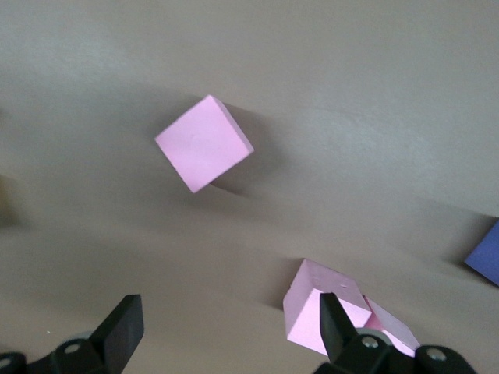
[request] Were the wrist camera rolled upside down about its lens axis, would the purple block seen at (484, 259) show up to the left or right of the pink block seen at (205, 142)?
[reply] left
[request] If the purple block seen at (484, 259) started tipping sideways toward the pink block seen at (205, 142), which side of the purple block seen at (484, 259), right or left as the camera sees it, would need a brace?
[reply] left
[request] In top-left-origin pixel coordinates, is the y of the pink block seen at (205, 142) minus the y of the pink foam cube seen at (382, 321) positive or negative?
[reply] negative
